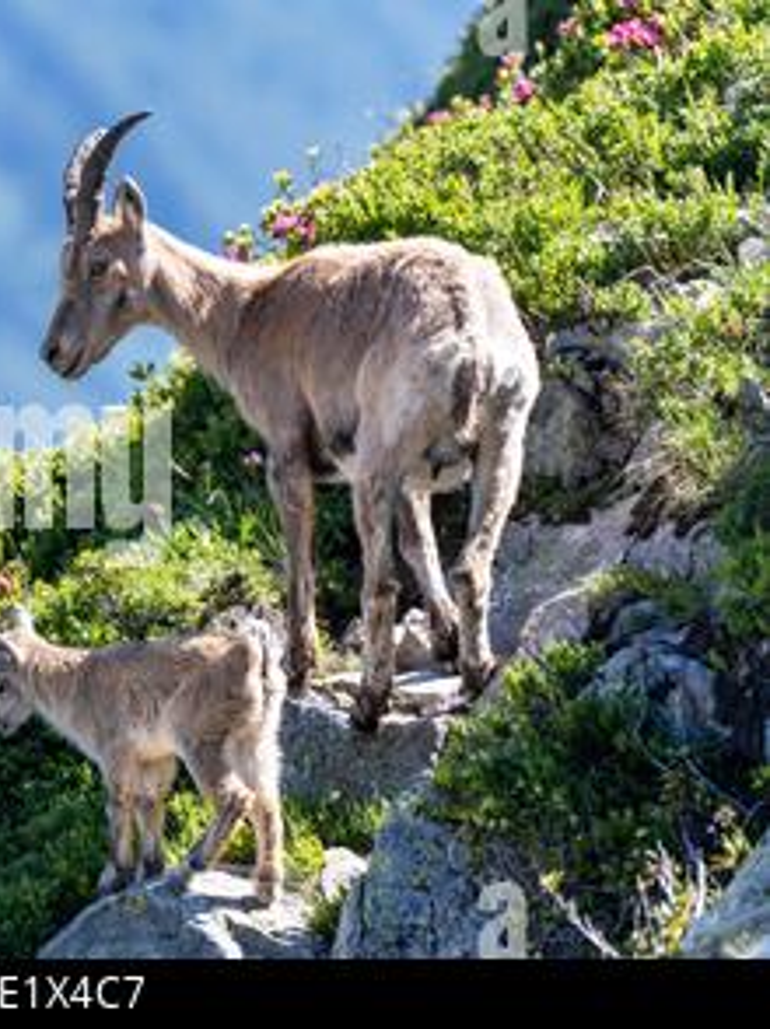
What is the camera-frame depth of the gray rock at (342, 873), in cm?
1502.3
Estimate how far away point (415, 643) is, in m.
16.41
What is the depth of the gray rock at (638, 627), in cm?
1514.8
